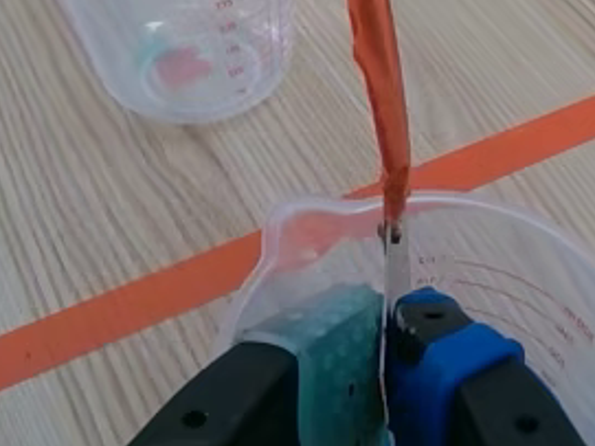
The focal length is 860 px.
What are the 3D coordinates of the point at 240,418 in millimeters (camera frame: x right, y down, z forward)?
(-6, 21, 93)

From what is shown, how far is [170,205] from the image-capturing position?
13.10 inches

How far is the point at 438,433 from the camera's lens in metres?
0.103

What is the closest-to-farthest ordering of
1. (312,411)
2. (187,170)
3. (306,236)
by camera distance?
1. (312,411)
2. (306,236)
3. (187,170)

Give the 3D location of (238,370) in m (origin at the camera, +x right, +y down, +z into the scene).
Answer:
(-0.007, 0.017, 0.104)

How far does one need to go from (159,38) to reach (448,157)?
112 millimetres

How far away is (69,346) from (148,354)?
0.087ft

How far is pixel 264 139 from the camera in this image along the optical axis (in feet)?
1.146

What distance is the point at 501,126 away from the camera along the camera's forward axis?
0.341 metres

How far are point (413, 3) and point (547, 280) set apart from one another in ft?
0.516

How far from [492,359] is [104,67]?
26.4cm

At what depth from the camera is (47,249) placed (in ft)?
1.069

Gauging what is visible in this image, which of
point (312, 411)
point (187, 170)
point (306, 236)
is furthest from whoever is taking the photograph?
point (187, 170)

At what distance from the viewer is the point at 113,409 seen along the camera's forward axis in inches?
11.13

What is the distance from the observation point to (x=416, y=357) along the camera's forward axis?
11.0 cm

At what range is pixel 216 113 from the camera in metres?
0.352

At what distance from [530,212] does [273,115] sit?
0.111m

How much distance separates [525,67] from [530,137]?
0.134 feet

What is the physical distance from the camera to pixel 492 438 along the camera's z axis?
0.278ft

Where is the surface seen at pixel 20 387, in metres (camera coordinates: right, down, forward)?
(-0.087, 0.053, 0.292)

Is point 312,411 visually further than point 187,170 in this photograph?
No

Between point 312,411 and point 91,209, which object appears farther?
point 91,209
